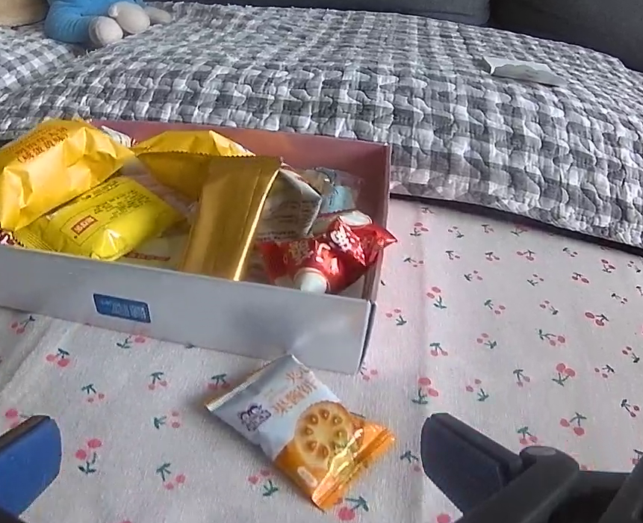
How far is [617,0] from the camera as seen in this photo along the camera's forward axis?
75.7 cm

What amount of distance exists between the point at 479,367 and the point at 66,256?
226mm

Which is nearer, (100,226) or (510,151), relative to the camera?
(100,226)

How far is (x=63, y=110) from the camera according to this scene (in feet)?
1.59

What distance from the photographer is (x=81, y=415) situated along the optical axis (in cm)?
23.5

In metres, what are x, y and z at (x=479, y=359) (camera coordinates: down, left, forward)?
(0.053, -0.088, 0.295)

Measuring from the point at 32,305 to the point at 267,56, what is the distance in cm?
37.8

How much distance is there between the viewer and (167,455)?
225 millimetres

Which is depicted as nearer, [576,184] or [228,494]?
[228,494]

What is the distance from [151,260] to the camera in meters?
0.32

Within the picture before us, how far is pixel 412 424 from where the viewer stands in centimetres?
25.3

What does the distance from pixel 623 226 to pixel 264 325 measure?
0.32m

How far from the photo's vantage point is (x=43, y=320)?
0.29m

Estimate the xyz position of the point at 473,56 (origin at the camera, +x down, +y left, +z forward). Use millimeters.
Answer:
(-241, -186, 612)

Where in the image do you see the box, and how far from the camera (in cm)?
[171, 308], 27.1 cm

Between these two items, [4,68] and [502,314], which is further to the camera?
[4,68]

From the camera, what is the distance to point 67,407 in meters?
0.24

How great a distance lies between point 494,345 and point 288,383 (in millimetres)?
126
